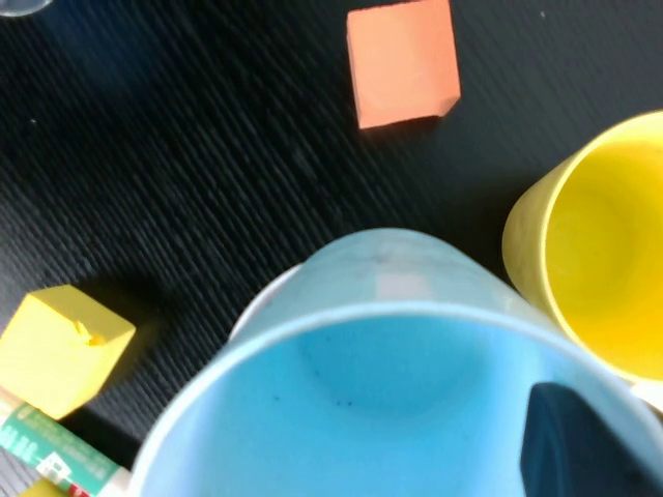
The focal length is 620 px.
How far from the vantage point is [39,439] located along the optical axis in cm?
25.2

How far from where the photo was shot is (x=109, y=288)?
263 millimetres

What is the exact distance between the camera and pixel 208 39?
25.7 centimetres

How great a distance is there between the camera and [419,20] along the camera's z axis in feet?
0.729

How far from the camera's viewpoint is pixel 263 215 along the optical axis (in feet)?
0.851

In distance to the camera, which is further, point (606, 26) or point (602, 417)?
point (606, 26)

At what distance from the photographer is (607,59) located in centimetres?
25.2

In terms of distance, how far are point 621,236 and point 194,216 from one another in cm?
17.4

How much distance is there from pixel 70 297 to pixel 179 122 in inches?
3.26

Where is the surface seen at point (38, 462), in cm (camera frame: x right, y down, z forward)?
(-11.3, 8.2, 25.1)

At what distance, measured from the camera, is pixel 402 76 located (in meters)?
0.226

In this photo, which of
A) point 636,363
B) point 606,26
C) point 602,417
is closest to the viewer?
point 602,417

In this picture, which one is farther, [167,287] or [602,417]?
[167,287]

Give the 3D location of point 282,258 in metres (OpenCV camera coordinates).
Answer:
(-0.017, 0.001, 0.260)

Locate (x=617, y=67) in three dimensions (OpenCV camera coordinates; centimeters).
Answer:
(11.8, -7.5, 25.2)

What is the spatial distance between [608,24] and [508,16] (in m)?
0.040

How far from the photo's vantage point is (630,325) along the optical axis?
0.229 metres

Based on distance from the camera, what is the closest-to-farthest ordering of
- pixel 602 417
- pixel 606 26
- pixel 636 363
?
pixel 602 417 → pixel 636 363 → pixel 606 26

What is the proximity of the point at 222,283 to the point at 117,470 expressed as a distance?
8.8cm

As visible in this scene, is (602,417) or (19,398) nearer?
(602,417)

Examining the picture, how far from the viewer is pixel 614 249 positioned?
254 mm

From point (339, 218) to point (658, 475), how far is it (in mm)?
182

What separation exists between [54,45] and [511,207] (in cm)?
19.9
